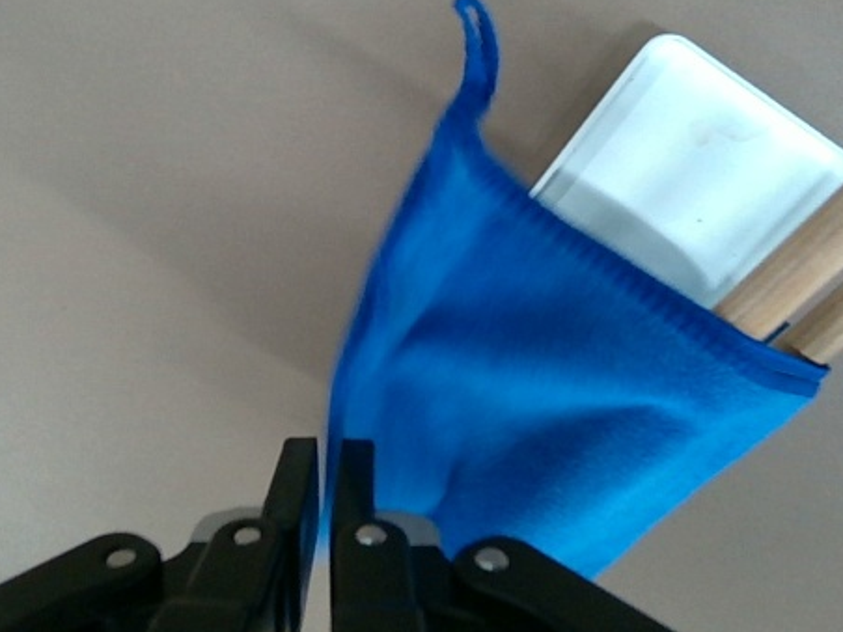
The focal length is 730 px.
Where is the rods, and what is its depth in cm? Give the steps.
Position in the image: (842, 258)
Edge pixels: (798, 229), (839, 272)
Apparent size = √((839 - 798)² + (272 - 229)²) = 59 px
Actual size ≈ 1.5 cm
Depth = focal length · actual size / apparent size = 730 · 1.5 / 59 = 18.6 cm
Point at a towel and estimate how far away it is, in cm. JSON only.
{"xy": [552, 379], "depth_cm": 21.8}
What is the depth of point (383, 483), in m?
0.237
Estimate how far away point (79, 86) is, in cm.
33.4
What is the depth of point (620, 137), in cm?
31.2
